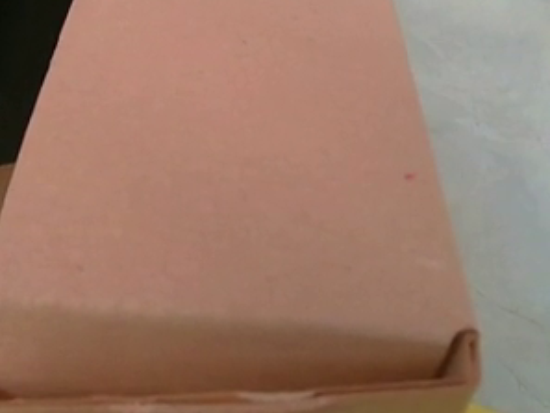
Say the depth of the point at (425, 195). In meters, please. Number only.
0.069
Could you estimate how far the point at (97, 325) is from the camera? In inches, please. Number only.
2.2
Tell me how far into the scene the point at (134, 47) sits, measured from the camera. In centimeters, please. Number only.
7.6
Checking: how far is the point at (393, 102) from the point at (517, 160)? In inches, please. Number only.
8.4
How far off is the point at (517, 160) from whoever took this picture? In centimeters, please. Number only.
27.6
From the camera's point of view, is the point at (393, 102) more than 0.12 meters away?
No
